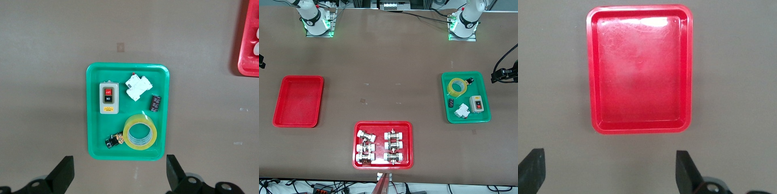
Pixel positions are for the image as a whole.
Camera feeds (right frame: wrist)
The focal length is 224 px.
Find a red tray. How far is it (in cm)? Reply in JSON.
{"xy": [641, 73], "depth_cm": 60.1}
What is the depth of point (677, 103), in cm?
61.4
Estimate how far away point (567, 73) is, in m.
0.602
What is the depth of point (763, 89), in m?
0.609
